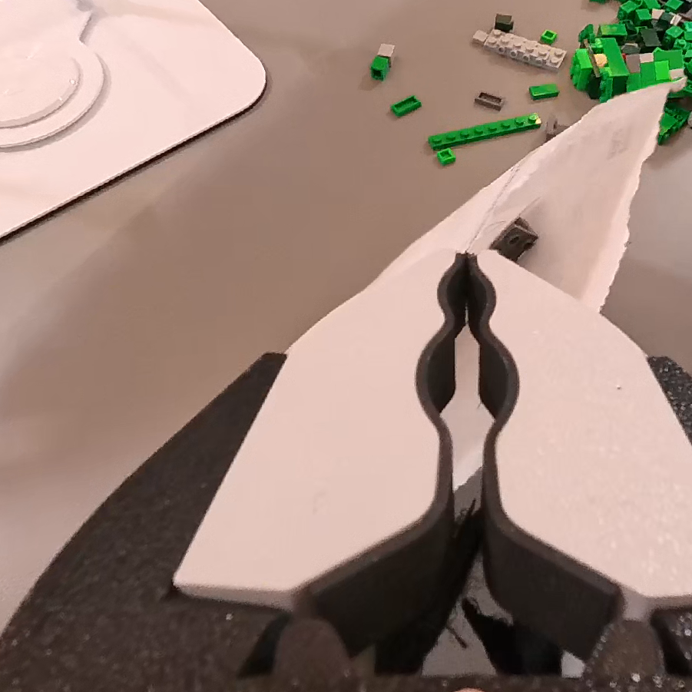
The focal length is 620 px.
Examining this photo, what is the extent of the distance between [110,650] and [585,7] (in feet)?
1.394

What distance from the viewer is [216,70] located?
1.195 feet

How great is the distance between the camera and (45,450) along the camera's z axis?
28.4 centimetres

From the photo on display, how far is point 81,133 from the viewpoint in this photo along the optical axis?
1.157 ft

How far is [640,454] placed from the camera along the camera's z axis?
75 millimetres

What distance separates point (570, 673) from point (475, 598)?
41 mm

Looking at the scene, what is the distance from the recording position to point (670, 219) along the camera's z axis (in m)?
0.290

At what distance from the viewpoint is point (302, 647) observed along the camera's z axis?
0.062 meters

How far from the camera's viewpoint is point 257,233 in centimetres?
31.7

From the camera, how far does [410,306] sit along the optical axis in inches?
4.21

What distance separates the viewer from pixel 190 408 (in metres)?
0.283

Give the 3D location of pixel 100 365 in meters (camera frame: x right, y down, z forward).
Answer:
(-0.102, 0.006, 0.297)

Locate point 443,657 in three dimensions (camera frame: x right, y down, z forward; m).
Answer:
(0.038, 0.111, 0.228)

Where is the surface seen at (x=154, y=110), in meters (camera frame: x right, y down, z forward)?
(-0.099, -0.131, 0.355)

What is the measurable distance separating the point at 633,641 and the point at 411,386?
0.044m
